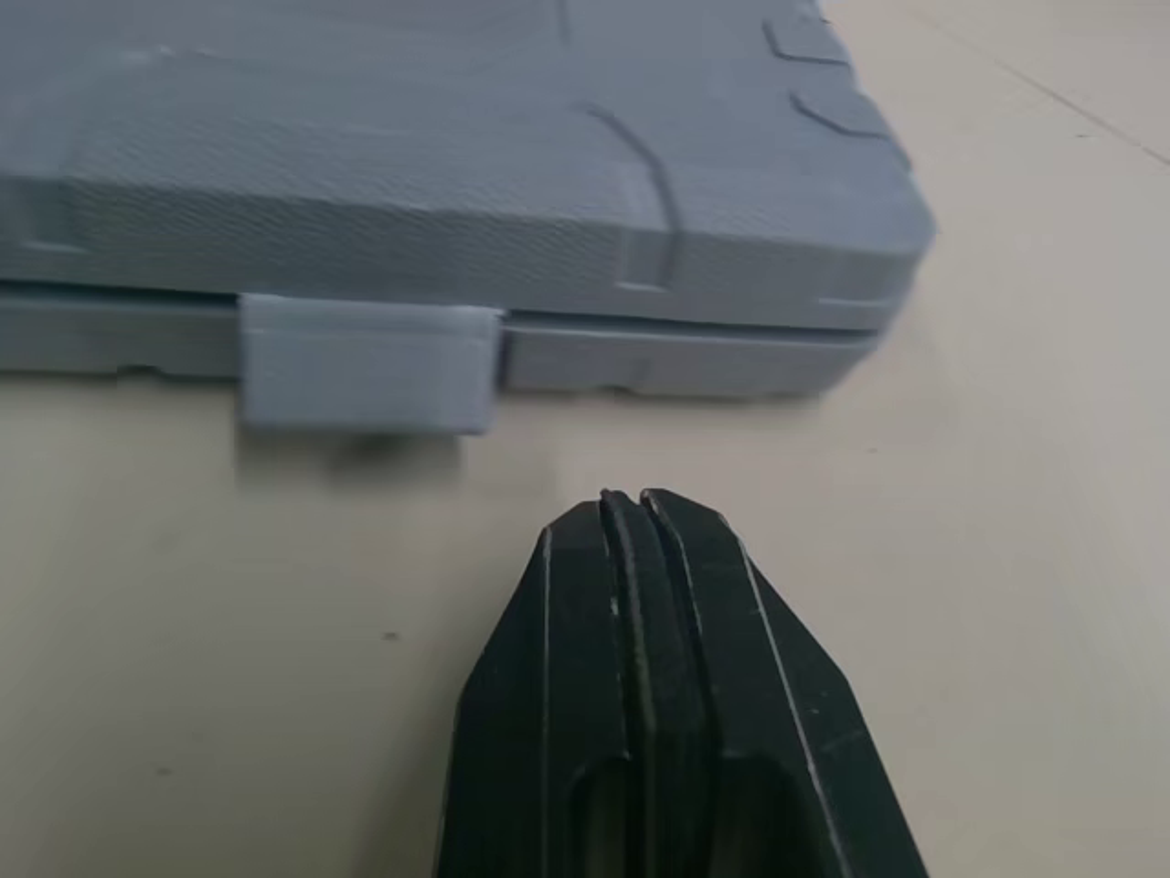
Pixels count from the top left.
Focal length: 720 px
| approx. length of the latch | 3.7 centimeters |
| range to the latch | 10.7 centimeters |
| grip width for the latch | 1.9 centimeters |
